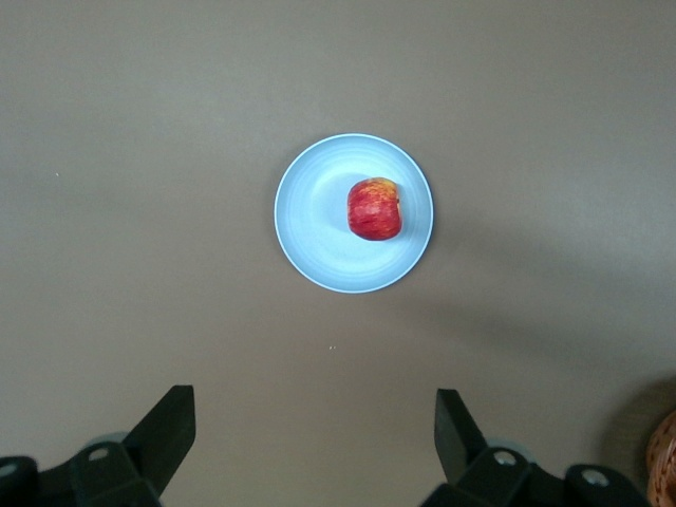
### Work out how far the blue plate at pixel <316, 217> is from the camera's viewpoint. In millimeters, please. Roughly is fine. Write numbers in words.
Five hundred thirty-six millimetres

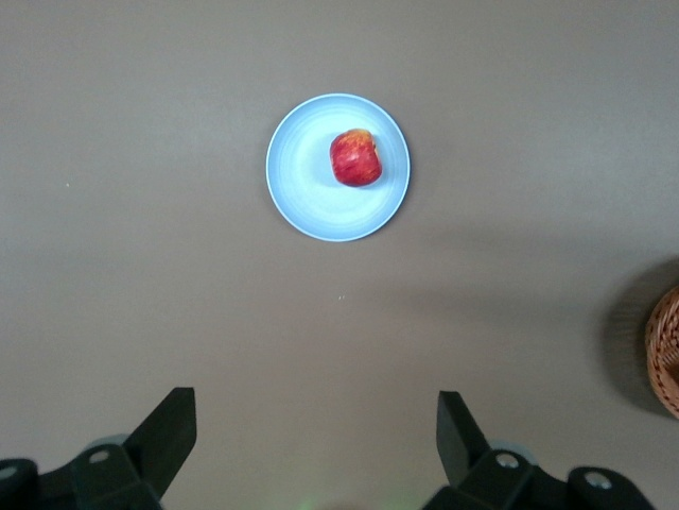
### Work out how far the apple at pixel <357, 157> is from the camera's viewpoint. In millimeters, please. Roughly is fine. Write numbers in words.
Five hundred eight millimetres

